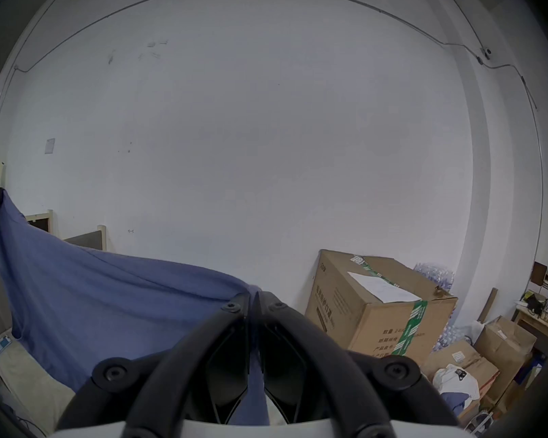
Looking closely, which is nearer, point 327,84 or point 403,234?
point 327,84

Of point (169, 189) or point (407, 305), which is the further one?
point (169, 189)

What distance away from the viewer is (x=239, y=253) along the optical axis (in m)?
1.127

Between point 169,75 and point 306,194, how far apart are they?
124.3cm

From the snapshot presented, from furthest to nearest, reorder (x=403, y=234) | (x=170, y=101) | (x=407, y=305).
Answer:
(x=403, y=234) → (x=170, y=101) → (x=407, y=305)

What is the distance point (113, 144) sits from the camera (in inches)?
39.52

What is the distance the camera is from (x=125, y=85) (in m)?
0.943

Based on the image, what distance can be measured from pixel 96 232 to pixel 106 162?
52.7cm

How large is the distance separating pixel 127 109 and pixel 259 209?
122.6 cm

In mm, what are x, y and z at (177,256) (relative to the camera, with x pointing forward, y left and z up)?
(1121, 609, -246)

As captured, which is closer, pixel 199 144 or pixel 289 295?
pixel 199 144

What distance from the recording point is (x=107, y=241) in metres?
1.092

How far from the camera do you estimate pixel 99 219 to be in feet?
3.506

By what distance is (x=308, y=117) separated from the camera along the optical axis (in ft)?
3.346

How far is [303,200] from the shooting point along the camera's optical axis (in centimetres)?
108.9

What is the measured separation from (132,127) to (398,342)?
1895 millimetres

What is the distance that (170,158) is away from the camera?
103.7cm

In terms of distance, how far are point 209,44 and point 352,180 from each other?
4.423 ft

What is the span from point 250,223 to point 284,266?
1.096 ft

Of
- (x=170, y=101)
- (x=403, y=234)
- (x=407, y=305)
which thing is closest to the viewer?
(x=407, y=305)

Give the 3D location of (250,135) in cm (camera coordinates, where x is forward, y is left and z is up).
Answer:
(103.1, 13.2, 47.4)

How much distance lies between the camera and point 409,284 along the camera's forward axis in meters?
0.733

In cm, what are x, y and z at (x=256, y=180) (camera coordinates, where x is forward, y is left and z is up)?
(106.8, 9.7, 21.9)
